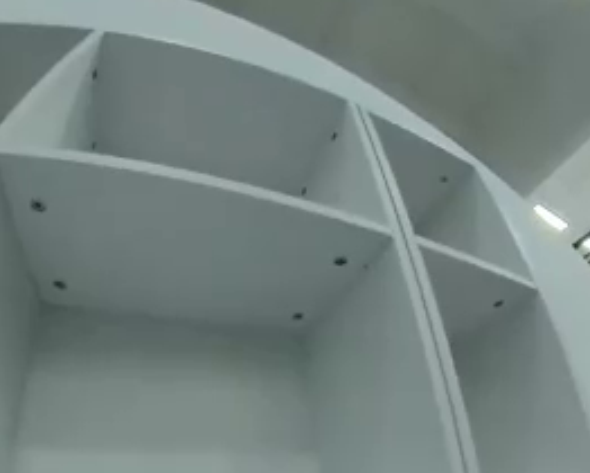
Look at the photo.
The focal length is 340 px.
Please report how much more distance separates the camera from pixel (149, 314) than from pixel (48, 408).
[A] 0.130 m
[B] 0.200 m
A
